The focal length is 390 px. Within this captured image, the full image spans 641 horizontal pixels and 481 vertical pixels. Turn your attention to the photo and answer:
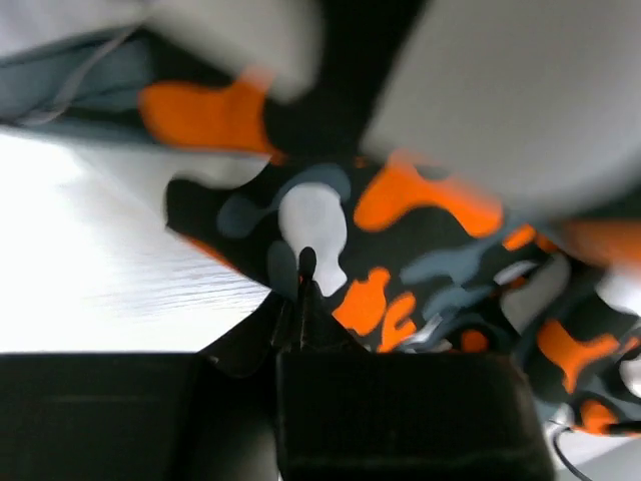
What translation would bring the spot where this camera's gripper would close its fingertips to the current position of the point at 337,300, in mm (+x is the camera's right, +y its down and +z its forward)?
(16, 9, 33)

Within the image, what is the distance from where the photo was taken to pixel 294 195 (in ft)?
0.459

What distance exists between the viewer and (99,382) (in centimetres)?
3.2

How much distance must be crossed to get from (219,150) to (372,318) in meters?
0.118

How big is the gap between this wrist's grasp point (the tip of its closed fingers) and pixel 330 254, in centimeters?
2.2

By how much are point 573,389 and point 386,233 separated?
12.3 centimetres

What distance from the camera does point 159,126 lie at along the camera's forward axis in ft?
0.348

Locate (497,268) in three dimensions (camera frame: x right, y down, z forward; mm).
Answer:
(95, 12, 203)

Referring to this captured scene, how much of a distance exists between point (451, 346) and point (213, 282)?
13.9 cm

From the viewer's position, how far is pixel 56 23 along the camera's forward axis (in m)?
0.083

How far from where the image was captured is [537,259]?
0.660 ft

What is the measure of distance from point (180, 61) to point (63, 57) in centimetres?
2.6

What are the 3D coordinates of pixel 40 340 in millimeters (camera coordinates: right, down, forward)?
(-108, 38, 152)

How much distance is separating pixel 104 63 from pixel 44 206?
0.048 meters

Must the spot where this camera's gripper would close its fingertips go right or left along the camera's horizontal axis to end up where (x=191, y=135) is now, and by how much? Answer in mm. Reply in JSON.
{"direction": "left", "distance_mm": 30}

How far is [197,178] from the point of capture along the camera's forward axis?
12.2cm

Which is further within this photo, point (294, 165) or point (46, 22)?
point (294, 165)

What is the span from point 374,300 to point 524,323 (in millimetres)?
78

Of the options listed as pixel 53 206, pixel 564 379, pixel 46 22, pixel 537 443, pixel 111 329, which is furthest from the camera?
pixel 564 379

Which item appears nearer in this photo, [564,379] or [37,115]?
[37,115]

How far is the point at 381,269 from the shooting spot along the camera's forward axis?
0.182m

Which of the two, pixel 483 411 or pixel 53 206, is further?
pixel 53 206

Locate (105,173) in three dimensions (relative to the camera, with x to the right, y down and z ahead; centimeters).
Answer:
(-6.0, -2.0, 11.1)

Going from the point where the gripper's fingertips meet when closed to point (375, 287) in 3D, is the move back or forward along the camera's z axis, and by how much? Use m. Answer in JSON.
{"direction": "forward", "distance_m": 0.038}

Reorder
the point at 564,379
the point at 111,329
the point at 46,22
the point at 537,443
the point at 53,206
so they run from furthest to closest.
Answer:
the point at 564,379
the point at 111,329
the point at 53,206
the point at 46,22
the point at 537,443

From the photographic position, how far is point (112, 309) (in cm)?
14.9

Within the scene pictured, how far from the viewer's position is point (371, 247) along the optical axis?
170 mm
